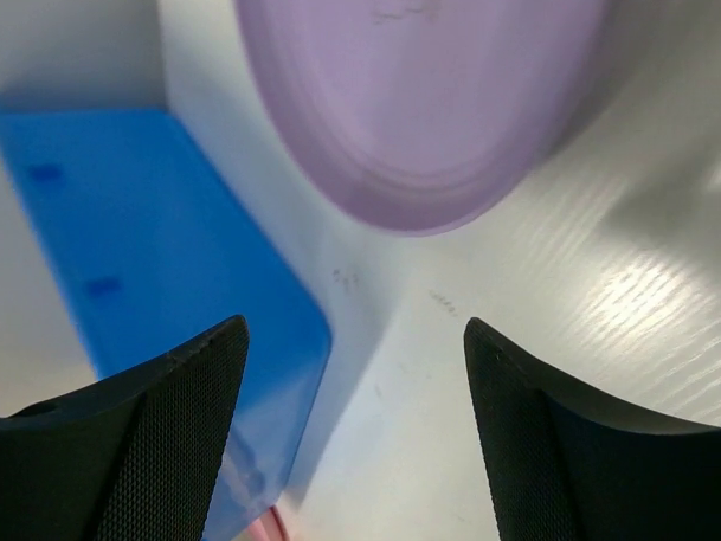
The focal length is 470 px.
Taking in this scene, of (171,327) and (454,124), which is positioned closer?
(454,124)

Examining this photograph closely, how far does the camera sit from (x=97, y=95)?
1.469ft

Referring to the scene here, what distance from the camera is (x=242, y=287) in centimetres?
33.4

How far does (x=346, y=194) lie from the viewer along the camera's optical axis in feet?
0.782

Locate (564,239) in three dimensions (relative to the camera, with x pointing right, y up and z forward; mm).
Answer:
(75, 11, 167)

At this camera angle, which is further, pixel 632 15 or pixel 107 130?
pixel 107 130

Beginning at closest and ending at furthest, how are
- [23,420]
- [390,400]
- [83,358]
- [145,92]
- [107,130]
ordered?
[23,420], [390,400], [107,130], [145,92], [83,358]

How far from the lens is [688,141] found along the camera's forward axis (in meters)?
0.125

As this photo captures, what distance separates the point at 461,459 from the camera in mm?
273

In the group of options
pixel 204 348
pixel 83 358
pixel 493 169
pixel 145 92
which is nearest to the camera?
pixel 204 348

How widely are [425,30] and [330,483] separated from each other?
44.1 centimetres

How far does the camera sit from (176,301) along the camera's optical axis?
30.5cm

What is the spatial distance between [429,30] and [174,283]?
0.227 metres

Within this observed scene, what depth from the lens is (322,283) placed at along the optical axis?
33.6 centimetres

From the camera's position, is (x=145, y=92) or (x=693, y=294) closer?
(x=693, y=294)

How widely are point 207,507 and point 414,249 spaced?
0.155m

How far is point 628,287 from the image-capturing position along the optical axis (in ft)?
0.504

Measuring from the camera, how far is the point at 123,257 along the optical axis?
0.313 m

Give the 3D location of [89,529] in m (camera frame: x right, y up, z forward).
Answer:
(-0.041, -0.040, 0.072)

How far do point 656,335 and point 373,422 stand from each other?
9.35 inches

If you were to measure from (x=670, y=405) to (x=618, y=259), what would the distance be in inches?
2.13

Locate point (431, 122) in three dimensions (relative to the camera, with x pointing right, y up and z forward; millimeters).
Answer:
(31, 64, 199)

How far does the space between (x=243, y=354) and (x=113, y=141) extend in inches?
13.18
